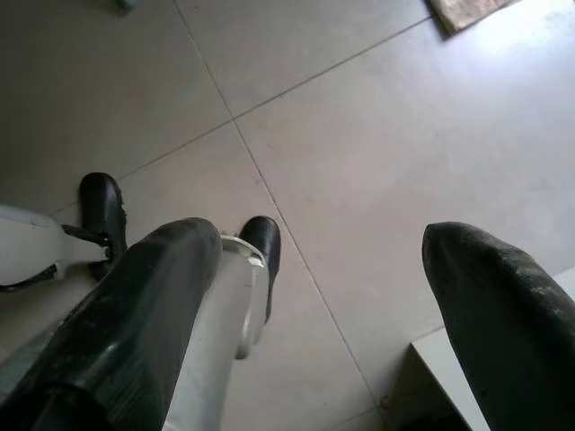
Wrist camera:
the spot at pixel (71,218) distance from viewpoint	65.0 centimetres
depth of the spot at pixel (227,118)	63.0 centimetres
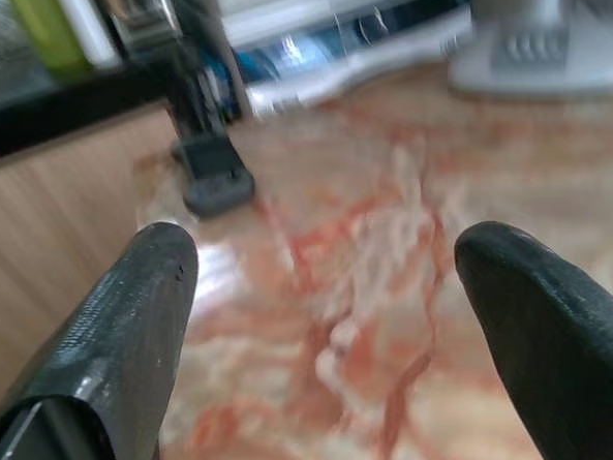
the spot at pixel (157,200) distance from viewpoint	59.2 centimetres
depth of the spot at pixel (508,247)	8.6 centimetres
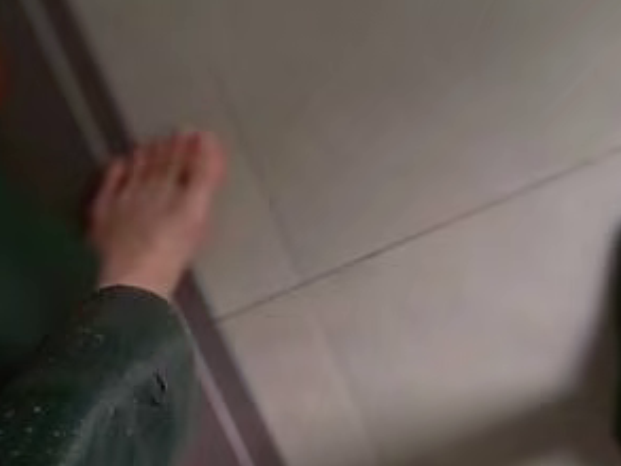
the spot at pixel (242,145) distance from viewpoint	71.0 centimetres
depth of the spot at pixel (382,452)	66.8 centimetres
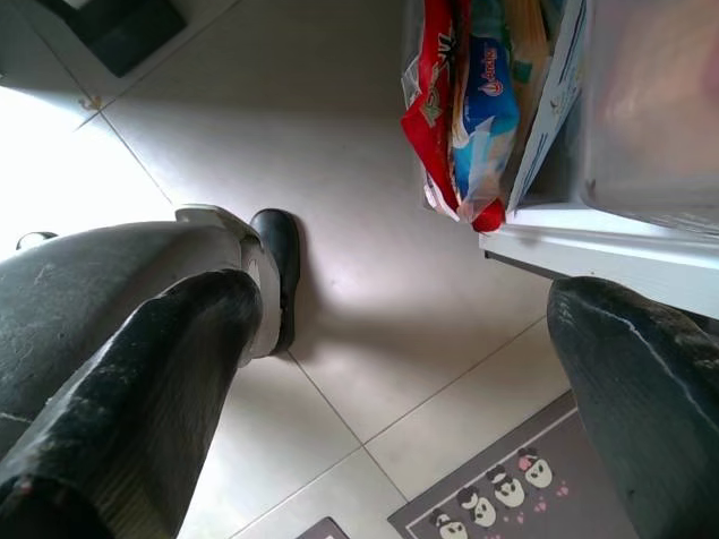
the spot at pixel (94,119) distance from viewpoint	60.7 centimetres
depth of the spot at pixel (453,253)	66.5 centimetres
